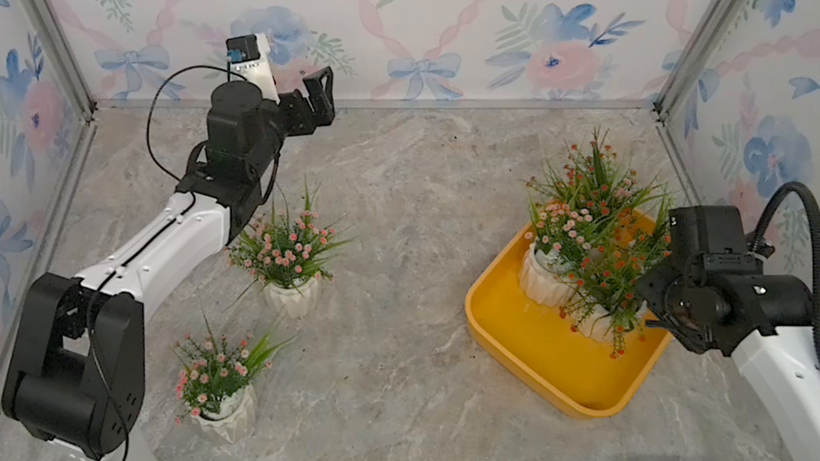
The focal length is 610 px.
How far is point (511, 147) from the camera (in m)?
1.167
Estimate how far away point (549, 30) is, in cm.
112.7
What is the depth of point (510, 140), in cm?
117.7
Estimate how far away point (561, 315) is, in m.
0.811
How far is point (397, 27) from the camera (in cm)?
112.7
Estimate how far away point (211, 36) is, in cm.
113.4
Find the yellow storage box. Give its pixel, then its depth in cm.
(558, 358), 82.4 cm
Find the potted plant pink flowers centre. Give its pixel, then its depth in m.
(284, 252), 0.841 m
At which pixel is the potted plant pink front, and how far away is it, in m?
(211, 366), 0.746 m
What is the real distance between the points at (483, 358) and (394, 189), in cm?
33.5
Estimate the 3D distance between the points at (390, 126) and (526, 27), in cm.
31.3
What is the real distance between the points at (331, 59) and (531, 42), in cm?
38.2
